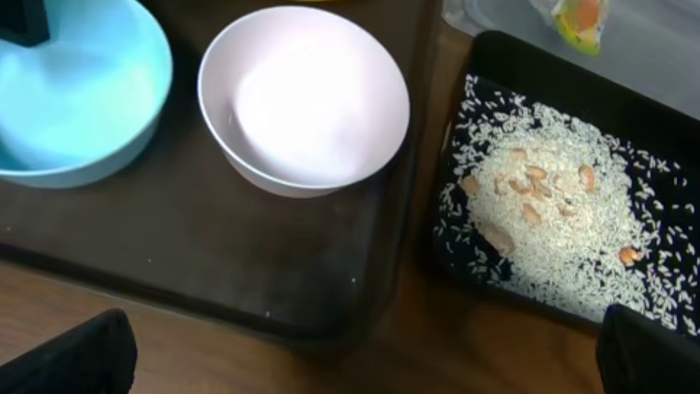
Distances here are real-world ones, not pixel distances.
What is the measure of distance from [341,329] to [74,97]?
0.670ft

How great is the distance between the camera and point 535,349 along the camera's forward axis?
297 millimetres

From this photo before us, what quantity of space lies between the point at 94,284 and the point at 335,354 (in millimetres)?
132

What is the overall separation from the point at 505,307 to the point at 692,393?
9.62 inches

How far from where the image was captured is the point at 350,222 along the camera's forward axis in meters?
0.29

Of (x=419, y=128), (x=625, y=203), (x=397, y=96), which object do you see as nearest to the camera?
(x=397, y=96)

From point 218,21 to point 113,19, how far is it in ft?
0.25

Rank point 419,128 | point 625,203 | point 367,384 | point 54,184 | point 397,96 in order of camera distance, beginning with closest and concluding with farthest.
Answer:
point 54,184, point 367,384, point 397,96, point 419,128, point 625,203

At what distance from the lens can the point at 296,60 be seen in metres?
0.30

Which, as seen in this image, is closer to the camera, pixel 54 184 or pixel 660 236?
pixel 54 184

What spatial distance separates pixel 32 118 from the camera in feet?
0.86

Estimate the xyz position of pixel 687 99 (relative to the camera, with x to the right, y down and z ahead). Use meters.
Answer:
(0.305, -0.088, 0.413)

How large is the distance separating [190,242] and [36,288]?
2.99 inches

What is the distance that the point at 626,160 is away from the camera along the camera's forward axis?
371 mm

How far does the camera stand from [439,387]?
0.27 meters

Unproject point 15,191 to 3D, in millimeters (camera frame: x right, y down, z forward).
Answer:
(-178, -3, 250)

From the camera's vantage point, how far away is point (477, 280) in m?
0.29

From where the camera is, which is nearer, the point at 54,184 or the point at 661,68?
the point at 54,184

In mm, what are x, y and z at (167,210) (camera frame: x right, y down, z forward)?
(-103, 8, 267)

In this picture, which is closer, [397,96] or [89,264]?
[89,264]

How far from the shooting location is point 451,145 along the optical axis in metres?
0.33

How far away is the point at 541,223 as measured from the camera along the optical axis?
12.77 inches
